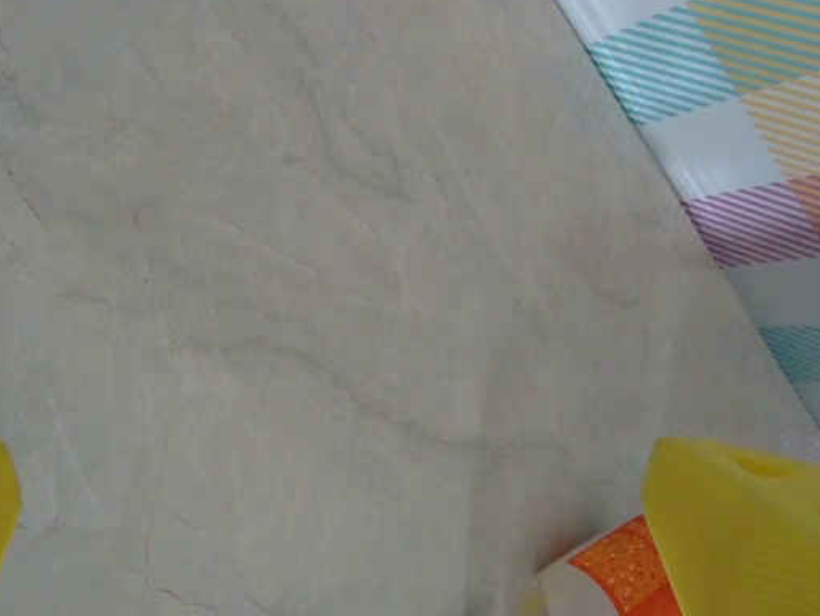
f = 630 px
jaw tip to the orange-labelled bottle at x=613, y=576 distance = 34.5 centimetres
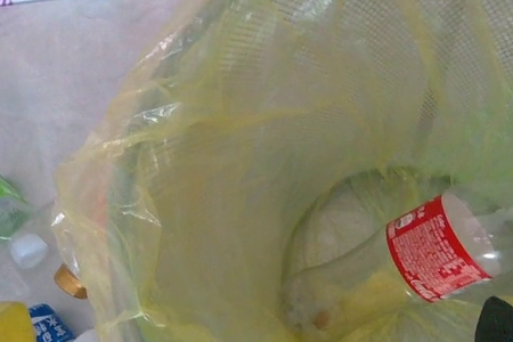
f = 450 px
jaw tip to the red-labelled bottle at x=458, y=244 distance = 23.0 centimetres
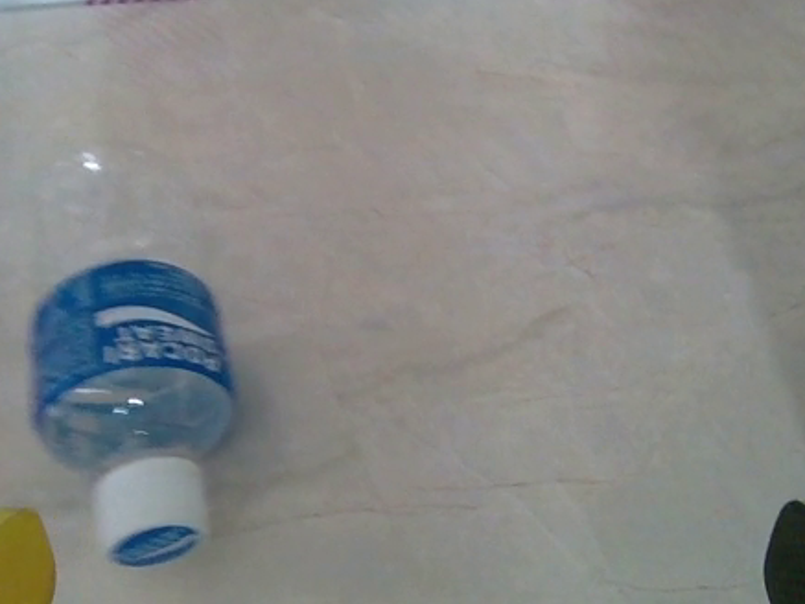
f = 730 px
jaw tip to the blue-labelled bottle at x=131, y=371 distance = 14.7 centimetres
